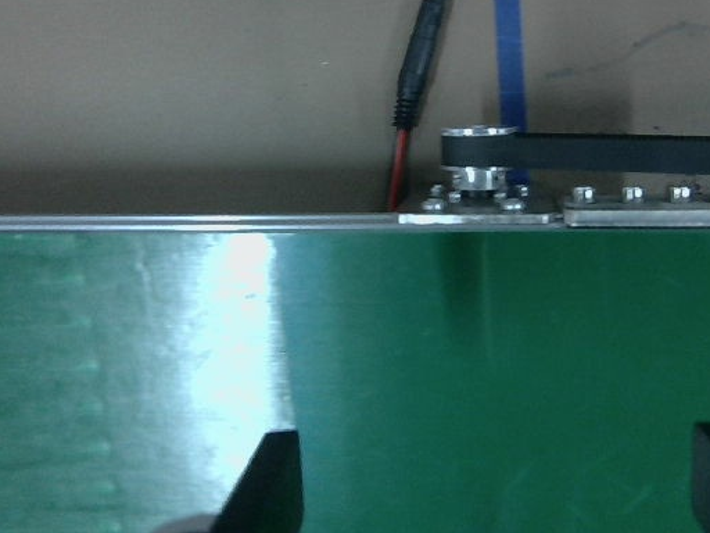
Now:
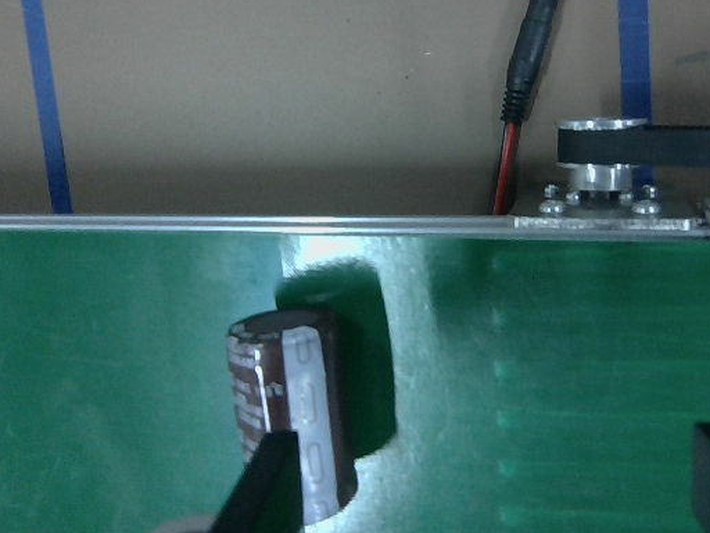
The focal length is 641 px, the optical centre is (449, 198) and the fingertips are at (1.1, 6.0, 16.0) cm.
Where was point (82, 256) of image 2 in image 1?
out of view
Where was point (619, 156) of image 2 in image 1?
[495, 159]
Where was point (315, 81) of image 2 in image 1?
[216, 86]
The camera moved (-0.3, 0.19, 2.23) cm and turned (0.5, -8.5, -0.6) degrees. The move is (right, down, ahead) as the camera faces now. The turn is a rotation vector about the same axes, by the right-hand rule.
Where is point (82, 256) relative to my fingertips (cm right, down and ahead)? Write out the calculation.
In image 1: out of view, so can't triangulate
Depth ≈ 20.2 cm
Right of the camera = (x − centre x) × depth / focal length = (82 − 449) × 20.2 / 641 = -11.6 cm
Down from the camera = (y − centre y) × depth / focal length = (256 − 198) × 20.2 / 641 = 1.8 cm
From the fingertips = (right, down, depth) − fingertips = (-11.6, 1.8, 20.2) − (1.1, 6.0, 16.0) = (-12.7, -4.2, 4.2) cm
Between the fingers? no
